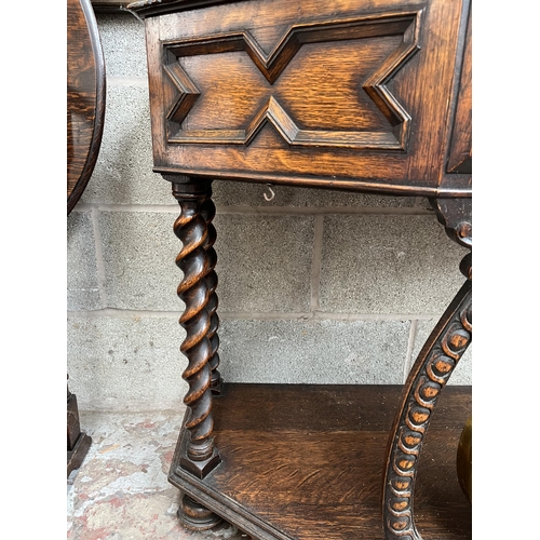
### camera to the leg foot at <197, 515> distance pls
around 42.9 in

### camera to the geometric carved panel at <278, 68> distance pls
around 32.0 in

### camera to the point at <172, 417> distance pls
around 55.8 in

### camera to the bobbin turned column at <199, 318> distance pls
around 41.1 in

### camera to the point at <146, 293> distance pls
around 53.4 in

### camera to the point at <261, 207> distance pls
around 50.6 in

